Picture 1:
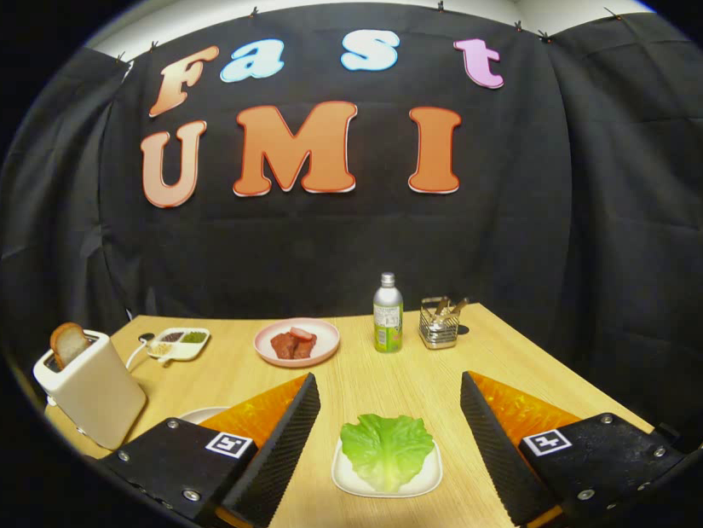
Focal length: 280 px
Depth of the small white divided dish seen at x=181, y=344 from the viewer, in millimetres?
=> 589 millimeters
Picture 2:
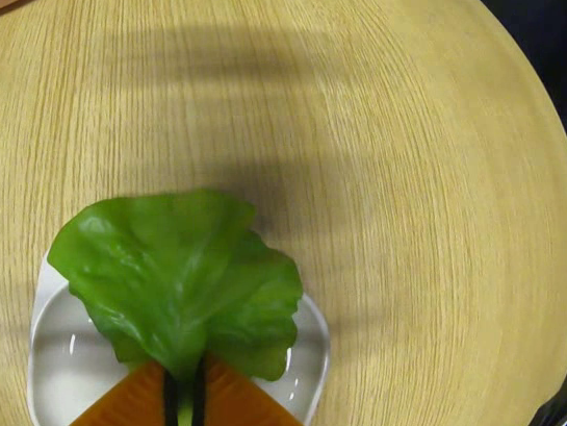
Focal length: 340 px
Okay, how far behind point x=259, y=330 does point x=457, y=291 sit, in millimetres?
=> 47 millimeters
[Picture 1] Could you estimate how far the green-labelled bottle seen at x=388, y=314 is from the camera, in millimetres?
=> 545 millimeters
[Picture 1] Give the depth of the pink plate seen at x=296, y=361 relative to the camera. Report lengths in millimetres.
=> 526 millimeters
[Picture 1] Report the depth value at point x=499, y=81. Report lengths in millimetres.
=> 600 millimeters
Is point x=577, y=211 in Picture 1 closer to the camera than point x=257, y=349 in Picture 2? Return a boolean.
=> false
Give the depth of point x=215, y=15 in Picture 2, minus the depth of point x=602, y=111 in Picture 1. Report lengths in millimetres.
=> -249 millimeters
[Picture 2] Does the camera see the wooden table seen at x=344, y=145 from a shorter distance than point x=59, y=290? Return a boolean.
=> false
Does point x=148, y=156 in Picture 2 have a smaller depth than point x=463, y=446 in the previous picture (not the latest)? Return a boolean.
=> true
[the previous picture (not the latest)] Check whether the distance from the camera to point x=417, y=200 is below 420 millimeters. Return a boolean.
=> false
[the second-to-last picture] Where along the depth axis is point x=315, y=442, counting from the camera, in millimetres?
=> 329 millimeters
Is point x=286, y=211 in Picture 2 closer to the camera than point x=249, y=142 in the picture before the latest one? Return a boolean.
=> true
